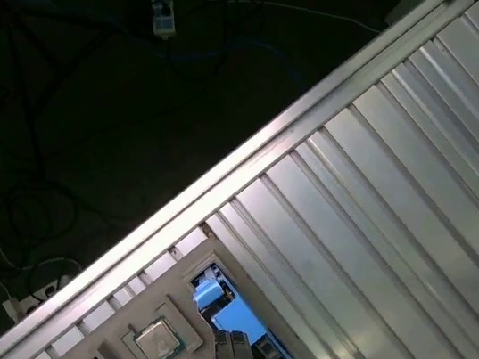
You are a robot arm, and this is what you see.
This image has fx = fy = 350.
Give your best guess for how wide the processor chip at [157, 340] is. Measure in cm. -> about 3.4 centimeters
